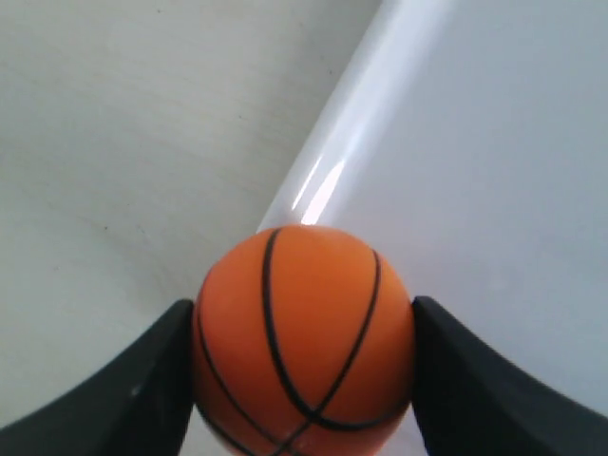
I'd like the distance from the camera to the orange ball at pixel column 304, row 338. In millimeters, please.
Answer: Around 90 mm
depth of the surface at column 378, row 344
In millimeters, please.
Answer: Around 94 mm
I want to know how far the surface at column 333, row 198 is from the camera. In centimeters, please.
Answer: Around 15.0 cm
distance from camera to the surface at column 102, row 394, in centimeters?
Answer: Around 7.5 cm
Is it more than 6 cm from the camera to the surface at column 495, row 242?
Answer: Yep
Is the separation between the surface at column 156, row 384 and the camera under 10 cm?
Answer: Yep
